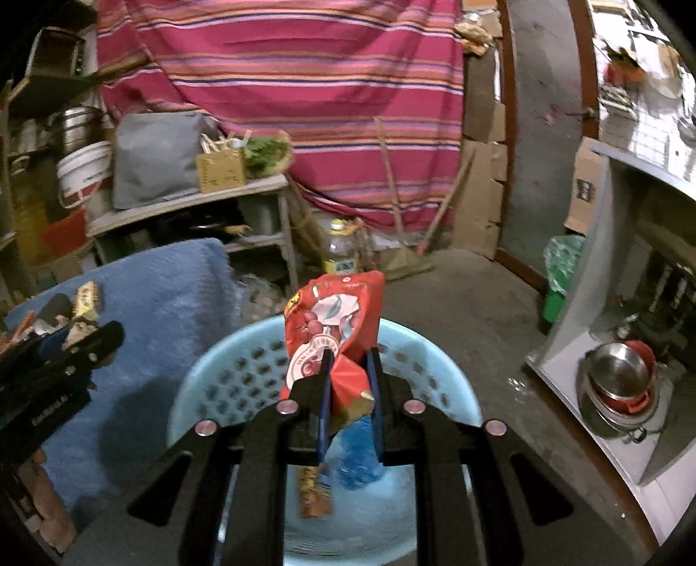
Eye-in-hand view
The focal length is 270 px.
Question: Let me know how far beyond the red snack bag near (335, 322) the pale blue basket near (439, 375) sits along the viewing direction. No need to be exact. Don't use digits.
Answer: Ten centimetres

Question: camera distance: the striped red curtain near (278, 70) less than the point at (531, 175)? Answer yes or no.
Answer: Yes

Question: Depth ordering question: the point at (456, 486) in front of the point at (265, 383) relative to the camera? Answer yes or no.
Answer: Yes

Question: The striped red curtain near (278, 70) is how far from the red snack bag near (335, 322)? No need to be exact. Don't use digits.
Answer: One hundred twenty centimetres

Question: In this picture, how far from the camera is the point at (438, 116)? No need to be exact. Don't use digits.
Answer: One hundred thirteen centimetres

Question: If you measured straight from the point at (305, 411) to the pale blue basket near (439, 375) with a ruler, what would you get? No need to be exact. Don't use digits.
Answer: Eighteen centimetres

Question: Need the farther of the point at (148, 124) and the point at (305, 411) from the camera.
Answer: The point at (148, 124)

